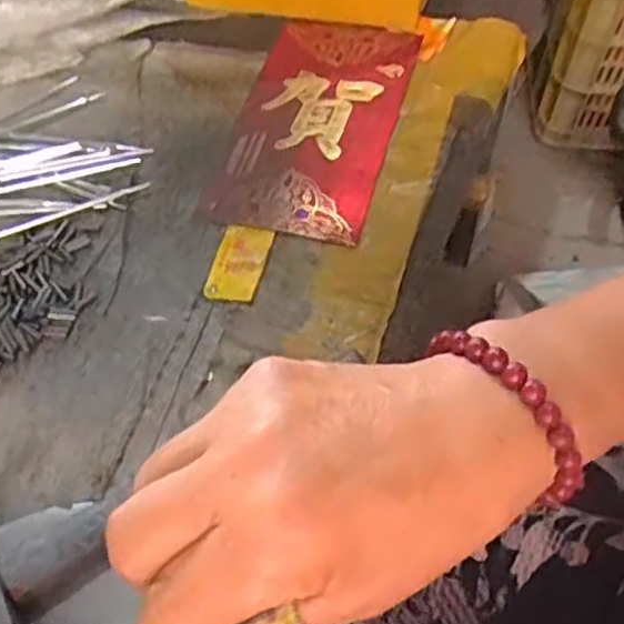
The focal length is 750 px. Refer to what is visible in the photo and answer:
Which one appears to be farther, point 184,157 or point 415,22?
point 415,22

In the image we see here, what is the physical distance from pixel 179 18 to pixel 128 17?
0.033 meters

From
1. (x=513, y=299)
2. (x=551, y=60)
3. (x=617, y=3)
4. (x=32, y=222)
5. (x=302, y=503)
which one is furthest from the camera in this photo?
(x=551, y=60)

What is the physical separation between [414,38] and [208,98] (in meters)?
0.130

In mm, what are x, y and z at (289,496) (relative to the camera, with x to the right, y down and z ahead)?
(-6, 50, 199)

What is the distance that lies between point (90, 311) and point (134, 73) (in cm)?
17.6

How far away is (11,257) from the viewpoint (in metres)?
0.373

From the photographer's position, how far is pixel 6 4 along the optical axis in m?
0.495

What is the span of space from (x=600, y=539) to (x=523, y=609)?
57 mm

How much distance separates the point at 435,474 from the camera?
0.701 feet

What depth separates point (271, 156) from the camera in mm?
407

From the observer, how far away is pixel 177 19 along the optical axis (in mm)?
488

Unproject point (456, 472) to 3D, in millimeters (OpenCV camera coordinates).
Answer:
(42, 47, 216)

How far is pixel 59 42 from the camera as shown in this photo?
1.555 ft

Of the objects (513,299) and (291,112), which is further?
(513,299)

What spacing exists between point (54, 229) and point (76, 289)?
4.2 cm

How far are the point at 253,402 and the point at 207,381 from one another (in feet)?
0.348

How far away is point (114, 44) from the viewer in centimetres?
47.3

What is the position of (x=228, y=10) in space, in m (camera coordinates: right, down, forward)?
(-0.054, -0.194, 0.488)

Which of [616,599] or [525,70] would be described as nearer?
[616,599]

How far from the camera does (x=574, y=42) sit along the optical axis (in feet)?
3.719

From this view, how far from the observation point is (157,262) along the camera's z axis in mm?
371

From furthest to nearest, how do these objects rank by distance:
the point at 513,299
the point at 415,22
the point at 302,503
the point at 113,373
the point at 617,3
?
the point at 617,3, the point at 513,299, the point at 415,22, the point at 113,373, the point at 302,503
